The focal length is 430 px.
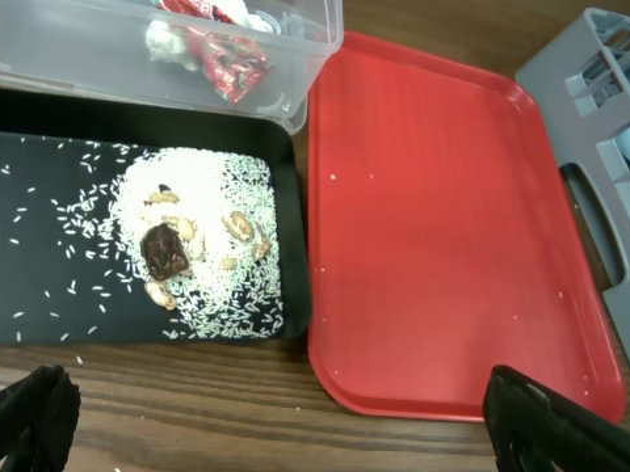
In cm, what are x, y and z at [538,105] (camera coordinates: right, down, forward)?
(27.9, -16.4, 55.3)

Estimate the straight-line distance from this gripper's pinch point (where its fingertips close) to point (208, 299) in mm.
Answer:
230

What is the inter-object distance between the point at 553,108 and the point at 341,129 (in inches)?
11.19

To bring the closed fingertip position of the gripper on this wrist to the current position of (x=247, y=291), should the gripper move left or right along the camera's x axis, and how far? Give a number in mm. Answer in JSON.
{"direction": "left", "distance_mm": 44}

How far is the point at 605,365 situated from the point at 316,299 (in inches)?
11.04

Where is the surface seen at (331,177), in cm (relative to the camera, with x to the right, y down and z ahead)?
(1.5, -5.5, 40.3)

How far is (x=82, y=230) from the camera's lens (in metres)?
0.301

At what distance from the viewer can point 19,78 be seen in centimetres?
33.4

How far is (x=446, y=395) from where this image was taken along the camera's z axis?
0.347 metres

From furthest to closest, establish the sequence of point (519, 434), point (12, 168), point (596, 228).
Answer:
point (596, 228) > point (12, 168) > point (519, 434)

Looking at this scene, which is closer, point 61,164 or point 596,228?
point 61,164

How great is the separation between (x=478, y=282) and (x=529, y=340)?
0.219 ft

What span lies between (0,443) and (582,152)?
0.572 metres

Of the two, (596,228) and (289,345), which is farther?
(596,228)

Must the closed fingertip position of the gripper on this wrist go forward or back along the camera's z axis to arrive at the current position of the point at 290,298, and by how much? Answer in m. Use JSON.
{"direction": "forward", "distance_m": 0.233}

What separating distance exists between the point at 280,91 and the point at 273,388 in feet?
0.834

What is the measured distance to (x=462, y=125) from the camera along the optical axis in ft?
1.645

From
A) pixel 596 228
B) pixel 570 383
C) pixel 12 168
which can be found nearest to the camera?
pixel 12 168

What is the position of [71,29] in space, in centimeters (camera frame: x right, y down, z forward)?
(-17.8, -15.1, 29.6)

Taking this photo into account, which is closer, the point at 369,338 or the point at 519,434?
the point at 519,434

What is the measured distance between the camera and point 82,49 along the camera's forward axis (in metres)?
0.312

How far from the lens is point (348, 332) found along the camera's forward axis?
341 mm

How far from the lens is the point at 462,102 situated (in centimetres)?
52.0

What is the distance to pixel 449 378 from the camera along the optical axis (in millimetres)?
354

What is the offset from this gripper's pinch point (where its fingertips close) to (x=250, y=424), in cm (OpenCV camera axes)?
(-3.6, 9.6, 19.5)

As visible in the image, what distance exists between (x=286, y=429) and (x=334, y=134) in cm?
27.4

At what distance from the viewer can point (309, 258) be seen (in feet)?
1.163
